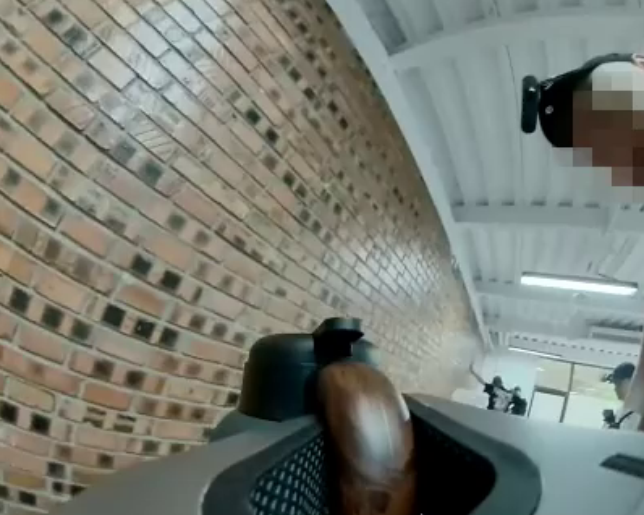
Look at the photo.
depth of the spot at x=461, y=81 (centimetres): 122
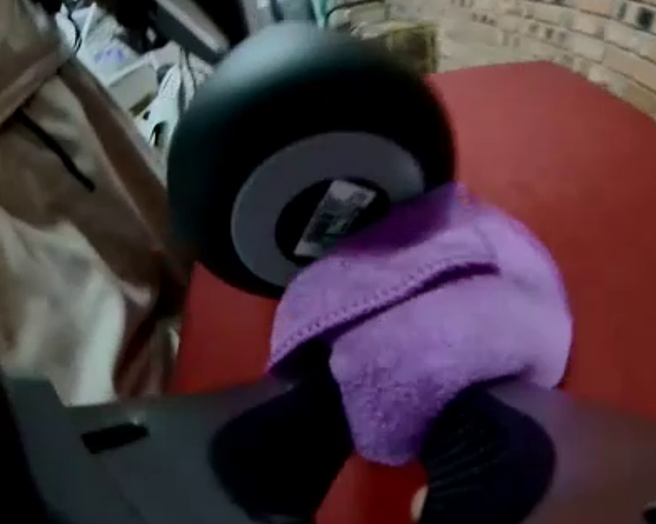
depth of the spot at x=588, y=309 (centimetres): 10
